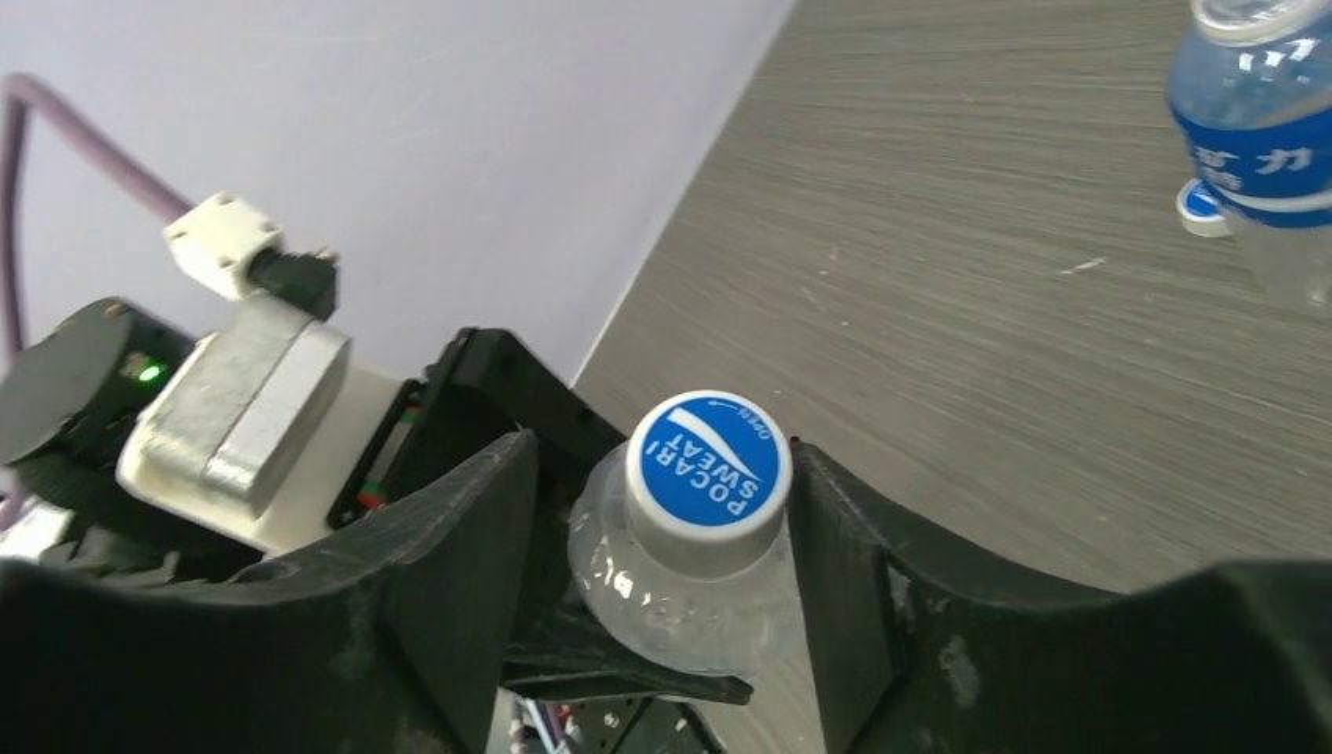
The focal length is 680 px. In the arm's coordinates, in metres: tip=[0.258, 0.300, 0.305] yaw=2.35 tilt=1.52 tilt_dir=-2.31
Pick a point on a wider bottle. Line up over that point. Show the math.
Wider bottle: at (677, 525)
Spot straight below the gripper: (1100, 664)
Gap right in the image ≈ 0.021 m (measured parallel to the ground, though from here the point appears left of the landing spot)
Gap up in the image ≈ -0.026 m (measured parallel to the ground, though from here the point appears above the landing spot)
Image right, in the arm's axes = (cos(yaw), sin(yaw)) = (cos(2.35), sin(2.35)) = (-0.703, 0.711)
Image up, in the arm's axes = (-sin(yaw), cos(yaw)) = (-0.711, -0.703)
Move = gap right · image right + gap up · image up = 0.021 · (-0.703, 0.711) + (-0.026) · (-0.711, -0.703) = (0.004, 0.033) m
New position = tip + move = (0.258, 0.300) + (0.004, 0.033) = (0.262, 0.333) m
Distance to move = √(0.004² + 0.033²) = 0.033 m
Already lined up (within 0.02 m)? 0.033 ≥ 0.02, so no
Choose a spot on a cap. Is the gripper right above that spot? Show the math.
Cap: at (709, 454)
Spot straight below the gripper: (1100, 664)
Gap right in the image ≈ 0.026 m (measured parallel to the ground, though from here the point appears left of the landing spot)
Gap up in the image ≈ -0.014 m (measured parallel to the ground, though from here the point appears above the landing spot)
Image right, in the arm's axes = (cos(yaw), sin(yaw)) = (cos(2.35), sin(2.35)) = (-0.703, 0.711)
Image up, in the arm's axes = (-sin(yaw), cos(yaw)) = (-0.711, -0.703)
Move = gap right · image right + gap up · image up = 0.026 · (-0.703, 0.711) + (-0.014) · (-0.711, -0.703) = (-0.008, 0.028) m
New position = tip + move = (0.258, 0.300) + (-0.008, 0.028) = (0.250, 0.328) m
Distance to move = √((-0.008)² + 0.028²) = 0.029 m
Lined up (within 0.02 m)? 0.029 ≥ 0.02, so no
